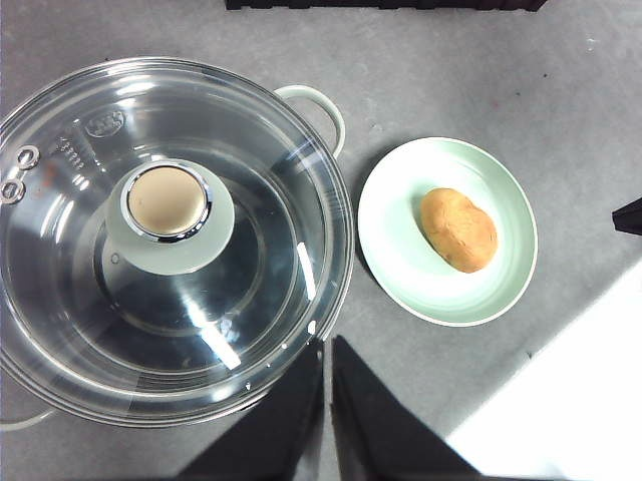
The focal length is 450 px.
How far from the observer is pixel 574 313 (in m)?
0.517

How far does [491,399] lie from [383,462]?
44.7 centimetres

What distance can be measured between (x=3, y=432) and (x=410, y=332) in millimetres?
365

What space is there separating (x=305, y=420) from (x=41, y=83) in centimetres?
48.6

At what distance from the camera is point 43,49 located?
0.447m

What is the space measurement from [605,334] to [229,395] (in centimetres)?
43.9

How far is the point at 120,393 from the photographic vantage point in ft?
0.913

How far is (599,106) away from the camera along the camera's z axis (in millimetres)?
598

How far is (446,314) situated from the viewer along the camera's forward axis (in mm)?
469

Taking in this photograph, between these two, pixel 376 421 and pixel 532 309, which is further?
pixel 532 309

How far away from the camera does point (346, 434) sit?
3.53 inches

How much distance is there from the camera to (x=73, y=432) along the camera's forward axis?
1.236 ft

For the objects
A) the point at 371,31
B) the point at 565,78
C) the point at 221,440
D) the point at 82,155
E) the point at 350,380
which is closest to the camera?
the point at 221,440

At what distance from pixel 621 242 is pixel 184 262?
0.525 metres

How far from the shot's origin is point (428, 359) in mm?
466

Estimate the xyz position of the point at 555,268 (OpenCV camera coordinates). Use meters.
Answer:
(0.254, 0.033, 0.526)

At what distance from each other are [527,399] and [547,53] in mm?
435

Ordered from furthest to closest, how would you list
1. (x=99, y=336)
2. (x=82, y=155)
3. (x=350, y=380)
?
1. (x=99, y=336)
2. (x=82, y=155)
3. (x=350, y=380)

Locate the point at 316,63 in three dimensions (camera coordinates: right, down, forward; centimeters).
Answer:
(-2.0, -19.9, 51.5)

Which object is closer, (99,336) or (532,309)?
(99,336)

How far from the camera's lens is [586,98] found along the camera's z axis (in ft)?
1.956

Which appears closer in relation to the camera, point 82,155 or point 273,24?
point 82,155

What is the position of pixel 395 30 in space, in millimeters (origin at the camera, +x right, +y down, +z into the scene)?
(74, -252, 551)
